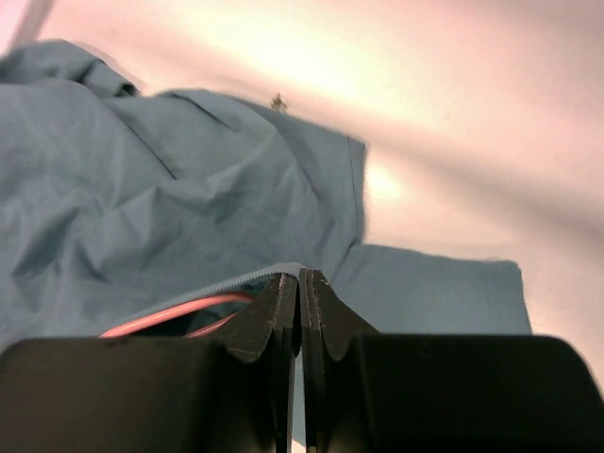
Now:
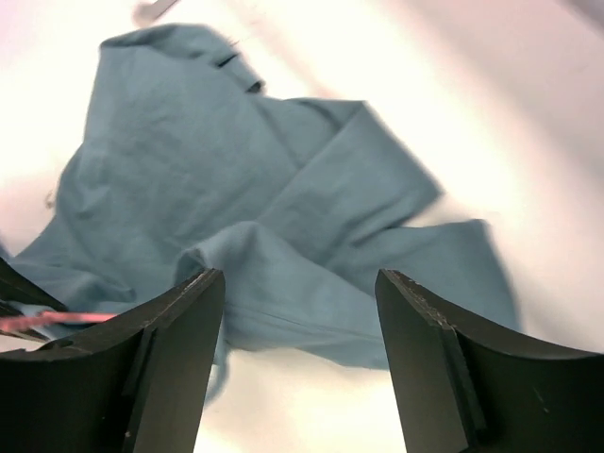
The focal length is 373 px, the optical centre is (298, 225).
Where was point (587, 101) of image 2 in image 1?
out of view
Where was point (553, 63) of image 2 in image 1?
out of view
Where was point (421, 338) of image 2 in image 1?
on the gripper
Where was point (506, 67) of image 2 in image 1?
out of view
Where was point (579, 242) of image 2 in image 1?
[568, 102]
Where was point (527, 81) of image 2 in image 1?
out of view
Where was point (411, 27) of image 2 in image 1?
out of view
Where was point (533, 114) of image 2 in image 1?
out of view
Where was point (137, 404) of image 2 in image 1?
on the gripper
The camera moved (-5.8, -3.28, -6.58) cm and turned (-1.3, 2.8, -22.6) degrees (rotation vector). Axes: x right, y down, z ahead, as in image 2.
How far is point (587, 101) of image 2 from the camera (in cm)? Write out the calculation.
Same point in image 1: out of view, so can't triangulate
Depth by eye ≈ 37.5 cm
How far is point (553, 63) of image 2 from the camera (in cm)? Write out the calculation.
Same point in image 1: out of view, so can't triangulate
Depth by eye ≈ 38.4 cm
